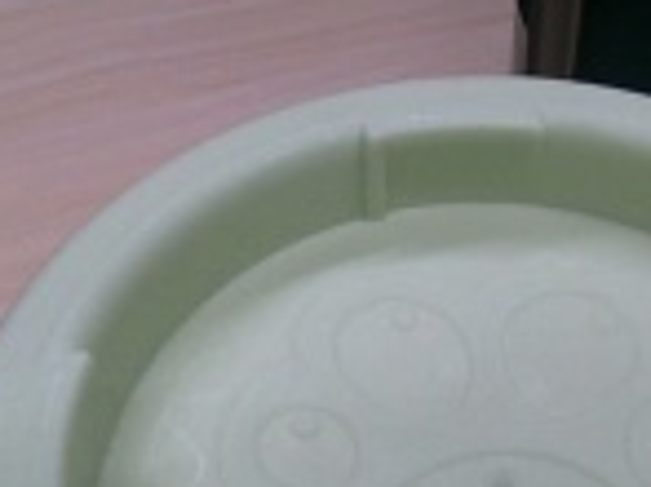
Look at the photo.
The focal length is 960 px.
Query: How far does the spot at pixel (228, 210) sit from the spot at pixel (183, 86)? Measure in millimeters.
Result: around 284 millimeters
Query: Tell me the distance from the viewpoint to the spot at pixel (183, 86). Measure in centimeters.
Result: around 36 centimeters
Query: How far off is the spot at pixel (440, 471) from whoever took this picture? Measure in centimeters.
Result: around 7 centimeters
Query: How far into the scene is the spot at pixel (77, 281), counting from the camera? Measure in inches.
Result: around 3 inches
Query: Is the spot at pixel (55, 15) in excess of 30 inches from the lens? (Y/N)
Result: N
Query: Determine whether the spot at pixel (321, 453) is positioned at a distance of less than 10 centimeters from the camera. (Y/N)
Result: Y
